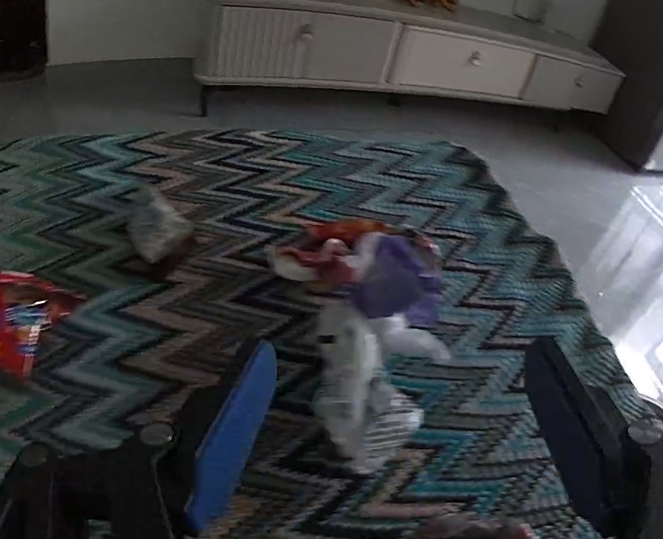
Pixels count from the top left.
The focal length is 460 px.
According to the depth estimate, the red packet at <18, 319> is 240 mm from the camera.
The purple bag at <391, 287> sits 262 mm from the camera.
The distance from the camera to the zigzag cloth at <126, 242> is 336 mm.
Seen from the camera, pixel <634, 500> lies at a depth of 58 mm.
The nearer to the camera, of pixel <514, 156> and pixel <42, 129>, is pixel <42, 129>.
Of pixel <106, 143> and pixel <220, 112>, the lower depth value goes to pixel <106, 143>.
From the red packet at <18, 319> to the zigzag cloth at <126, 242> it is 117 mm.
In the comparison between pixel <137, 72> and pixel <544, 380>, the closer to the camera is pixel <544, 380>.
